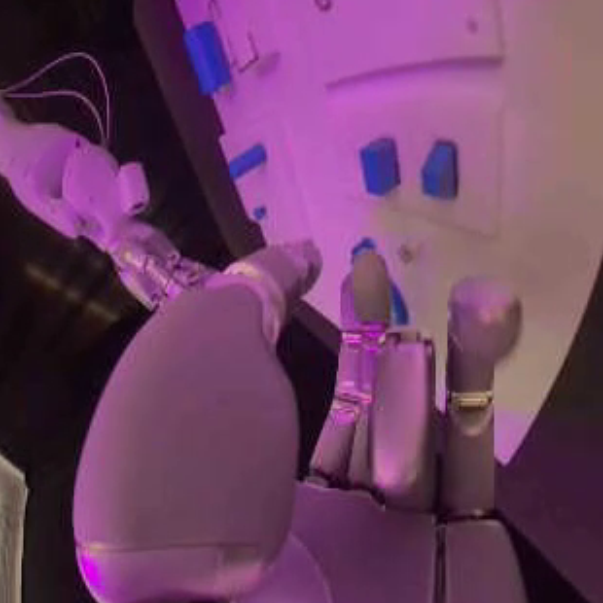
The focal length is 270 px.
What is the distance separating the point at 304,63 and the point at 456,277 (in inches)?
6.00

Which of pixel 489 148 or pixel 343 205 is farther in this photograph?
pixel 343 205

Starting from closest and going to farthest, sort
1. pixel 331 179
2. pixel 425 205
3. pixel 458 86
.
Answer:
pixel 458 86 → pixel 425 205 → pixel 331 179

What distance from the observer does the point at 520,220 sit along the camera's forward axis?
0.323 feet

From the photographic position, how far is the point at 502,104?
0.081 m

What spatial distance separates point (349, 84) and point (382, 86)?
25 mm

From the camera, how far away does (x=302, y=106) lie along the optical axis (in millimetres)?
185

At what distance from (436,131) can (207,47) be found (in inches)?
9.16

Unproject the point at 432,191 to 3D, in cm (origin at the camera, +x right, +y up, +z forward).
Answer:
(6.0, 4.2, 11.1)

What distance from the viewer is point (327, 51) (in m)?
0.136

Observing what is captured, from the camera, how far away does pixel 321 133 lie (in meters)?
0.184

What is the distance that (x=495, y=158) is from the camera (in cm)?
9.4

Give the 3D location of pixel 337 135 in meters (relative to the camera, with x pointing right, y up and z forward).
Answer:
(0.025, 0.093, 0.172)

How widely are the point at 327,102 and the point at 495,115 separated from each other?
0.109 meters

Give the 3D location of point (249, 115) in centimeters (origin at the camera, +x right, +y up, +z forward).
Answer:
(-5.3, 15.9, 25.5)

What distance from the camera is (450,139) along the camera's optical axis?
10.7 cm

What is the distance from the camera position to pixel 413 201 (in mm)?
143

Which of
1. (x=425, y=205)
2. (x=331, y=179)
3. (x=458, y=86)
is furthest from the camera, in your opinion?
(x=331, y=179)

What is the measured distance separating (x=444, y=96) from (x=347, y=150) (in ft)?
0.259

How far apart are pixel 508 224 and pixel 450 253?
0.043m

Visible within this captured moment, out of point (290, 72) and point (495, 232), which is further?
point (290, 72)

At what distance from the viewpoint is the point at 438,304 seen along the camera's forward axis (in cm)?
17.2

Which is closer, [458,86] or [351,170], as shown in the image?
[458,86]
